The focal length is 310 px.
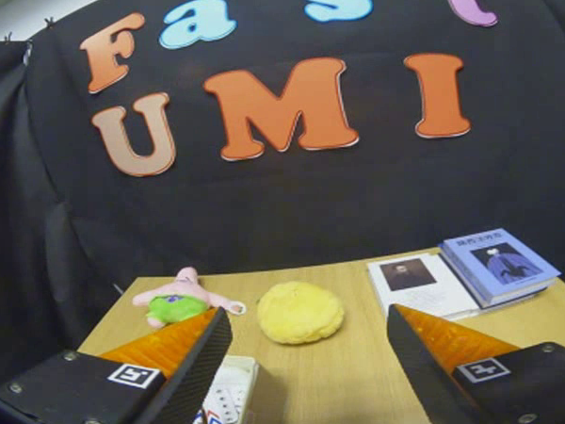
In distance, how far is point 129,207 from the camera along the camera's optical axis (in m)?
0.916

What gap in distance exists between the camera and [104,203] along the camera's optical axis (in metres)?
0.920

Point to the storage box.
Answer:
[247, 410]

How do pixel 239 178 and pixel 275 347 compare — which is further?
pixel 239 178

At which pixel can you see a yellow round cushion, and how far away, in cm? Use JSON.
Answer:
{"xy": [299, 312], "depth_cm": 50.3}

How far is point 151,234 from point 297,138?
58.4 cm

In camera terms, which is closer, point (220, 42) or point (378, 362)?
point (378, 362)

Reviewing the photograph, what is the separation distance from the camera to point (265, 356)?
52.9 cm

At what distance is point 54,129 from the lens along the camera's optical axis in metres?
0.793

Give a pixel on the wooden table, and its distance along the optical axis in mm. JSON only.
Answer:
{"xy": [345, 410], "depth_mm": 373}

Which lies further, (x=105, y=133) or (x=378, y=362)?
(x=105, y=133)

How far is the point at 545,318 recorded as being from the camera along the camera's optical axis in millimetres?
401

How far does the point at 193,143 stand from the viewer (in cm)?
80.5

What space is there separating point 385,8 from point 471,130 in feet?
1.480

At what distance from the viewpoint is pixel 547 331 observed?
369 millimetres

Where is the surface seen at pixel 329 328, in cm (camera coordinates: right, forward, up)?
(7.6, 48.4, -22.7)

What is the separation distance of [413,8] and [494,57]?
283 millimetres

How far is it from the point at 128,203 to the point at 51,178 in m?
0.352

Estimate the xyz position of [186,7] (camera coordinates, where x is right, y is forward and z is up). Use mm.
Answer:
(-275, 628, 630)

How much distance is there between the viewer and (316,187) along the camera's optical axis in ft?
2.726
